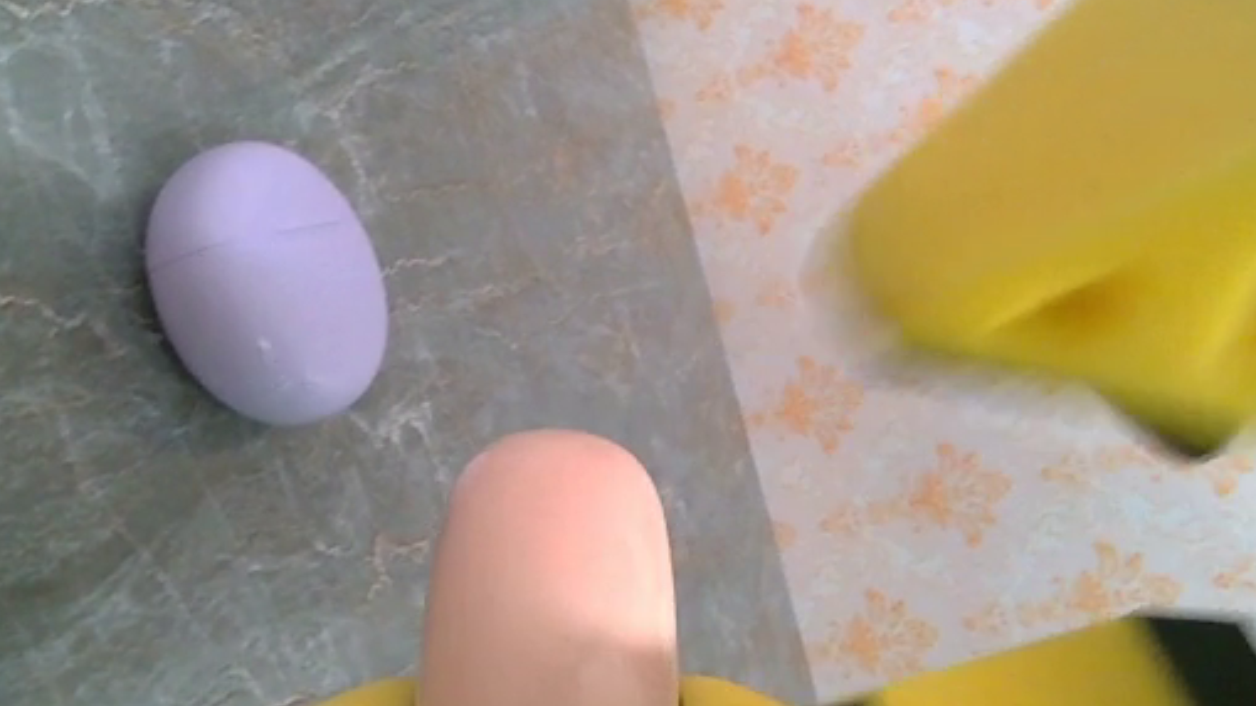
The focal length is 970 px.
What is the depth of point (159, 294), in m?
0.150
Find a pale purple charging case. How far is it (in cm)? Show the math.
Pixel: (265, 282)
Opposite edges: (220, 146), (312, 420)
Size in the image = √((312 − 220)² + (420 − 146)²) = 289 px
Actual size ≈ 4.8 cm
Depth = focal length × actual size ÷ size in the image = 970 × 4.8 ÷ 289 = 16.1 cm
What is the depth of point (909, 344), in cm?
6.5
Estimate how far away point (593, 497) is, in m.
0.076
